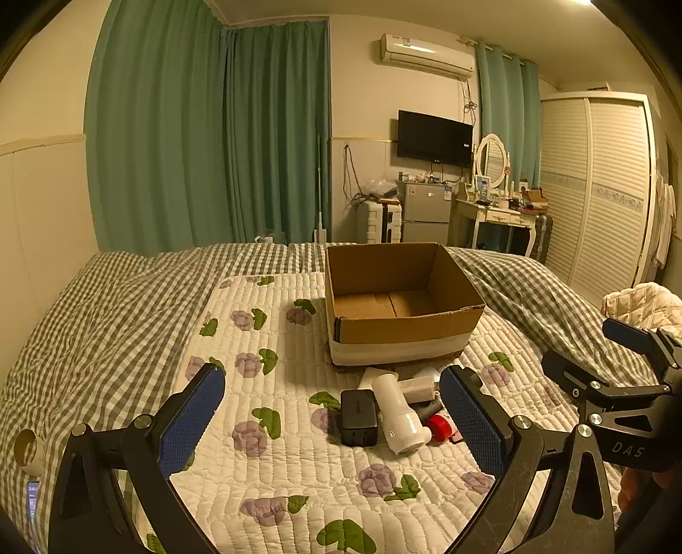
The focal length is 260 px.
Which is farther from the spot the photo was taken from, the spot at (197,393) or the spot at (283,179)?
I'd go with the spot at (283,179).

How far off is the spot at (541,185) from whoever took this picture?
The spot at (541,185) sits about 1.90 meters away.

What is the depth value of the spot at (424,96)?
I'd estimate 1.74 meters.

In this picture, how far from the camera is the spot at (284,220)?
That's 2.28 meters.

I'd like the distance from the camera to the spot at (224,327).
Approximately 0.40 meters.

Estimate depth: the spot at (364,128).
About 1.92 meters.

How distant is the spot at (283,179) from the spot at (541,185)?
Estimated: 2.63 meters.

